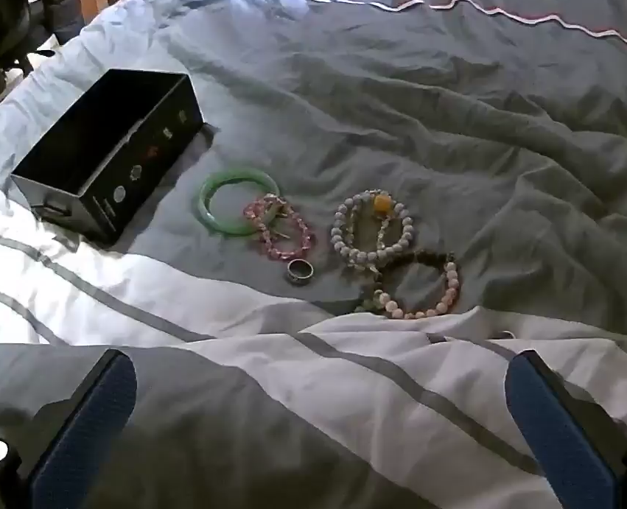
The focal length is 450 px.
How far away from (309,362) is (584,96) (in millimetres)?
396

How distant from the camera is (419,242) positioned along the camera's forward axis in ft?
1.15

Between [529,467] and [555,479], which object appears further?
[529,467]

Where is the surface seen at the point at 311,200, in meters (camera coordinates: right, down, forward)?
(-0.002, -0.047, 0.395)

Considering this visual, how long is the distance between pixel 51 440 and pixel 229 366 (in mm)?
190

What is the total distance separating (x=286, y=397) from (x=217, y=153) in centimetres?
27.7

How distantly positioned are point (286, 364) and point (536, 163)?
0.27 m

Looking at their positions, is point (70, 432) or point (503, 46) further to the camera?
point (503, 46)

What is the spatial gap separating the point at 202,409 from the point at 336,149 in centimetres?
26.8

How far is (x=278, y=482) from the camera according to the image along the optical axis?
219mm

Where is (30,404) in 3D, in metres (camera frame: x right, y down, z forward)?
(-0.168, 0.091, 0.224)

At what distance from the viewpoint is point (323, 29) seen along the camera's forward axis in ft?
1.81

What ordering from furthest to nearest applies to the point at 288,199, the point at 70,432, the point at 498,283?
the point at 288,199 → the point at 498,283 → the point at 70,432

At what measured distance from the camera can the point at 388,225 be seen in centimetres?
36.5

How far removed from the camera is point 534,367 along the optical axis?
0.09 m

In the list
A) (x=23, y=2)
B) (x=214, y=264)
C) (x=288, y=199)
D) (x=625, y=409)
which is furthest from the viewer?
(x=23, y=2)

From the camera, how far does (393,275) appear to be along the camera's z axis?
0.33m

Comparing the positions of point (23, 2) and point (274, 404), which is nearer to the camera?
point (274, 404)

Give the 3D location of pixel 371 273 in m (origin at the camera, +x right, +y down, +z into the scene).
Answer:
(0.043, 0.014, 0.339)

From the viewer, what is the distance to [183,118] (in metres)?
0.44

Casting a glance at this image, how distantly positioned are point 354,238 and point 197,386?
0.18m

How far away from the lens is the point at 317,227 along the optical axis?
375mm

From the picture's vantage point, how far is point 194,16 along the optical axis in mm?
556
